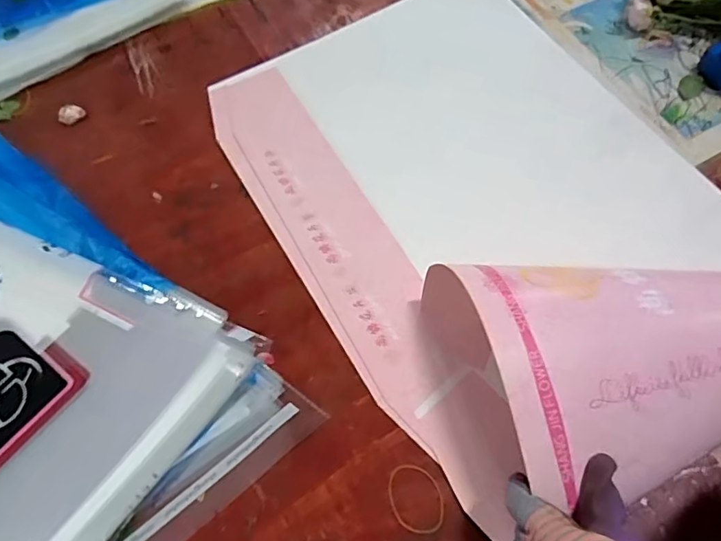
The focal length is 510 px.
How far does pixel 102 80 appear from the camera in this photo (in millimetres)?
776

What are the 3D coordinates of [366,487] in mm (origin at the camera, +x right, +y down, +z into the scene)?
(8, 197, 472)

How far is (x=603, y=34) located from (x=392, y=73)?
312mm

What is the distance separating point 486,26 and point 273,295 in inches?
18.68

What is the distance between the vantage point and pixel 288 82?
0.71 metres

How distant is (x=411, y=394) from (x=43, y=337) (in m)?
0.37

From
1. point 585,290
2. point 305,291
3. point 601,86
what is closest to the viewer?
point 585,290

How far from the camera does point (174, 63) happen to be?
0.79 meters

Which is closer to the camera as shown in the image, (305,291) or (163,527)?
(163,527)

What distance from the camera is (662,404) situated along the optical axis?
14.85 inches

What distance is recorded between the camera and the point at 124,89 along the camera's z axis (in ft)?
2.50

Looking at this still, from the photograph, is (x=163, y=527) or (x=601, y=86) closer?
(x=163, y=527)

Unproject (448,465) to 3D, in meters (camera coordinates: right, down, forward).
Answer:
(0.082, 0.179, 0.466)

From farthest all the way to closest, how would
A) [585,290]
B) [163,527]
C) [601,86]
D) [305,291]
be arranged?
[601,86], [305,291], [163,527], [585,290]

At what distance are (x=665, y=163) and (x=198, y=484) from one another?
61.6 centimetres

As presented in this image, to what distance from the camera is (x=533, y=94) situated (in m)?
0.65

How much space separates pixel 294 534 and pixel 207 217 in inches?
14.43

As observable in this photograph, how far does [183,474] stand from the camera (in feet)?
1.62

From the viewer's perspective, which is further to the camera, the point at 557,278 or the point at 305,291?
the point at 305,291

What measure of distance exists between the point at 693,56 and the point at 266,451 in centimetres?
72.7

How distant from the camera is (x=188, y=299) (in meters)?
0.55

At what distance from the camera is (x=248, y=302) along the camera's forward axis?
576 mm

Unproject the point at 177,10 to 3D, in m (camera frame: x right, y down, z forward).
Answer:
(-0.283, -0.409, 0.843)
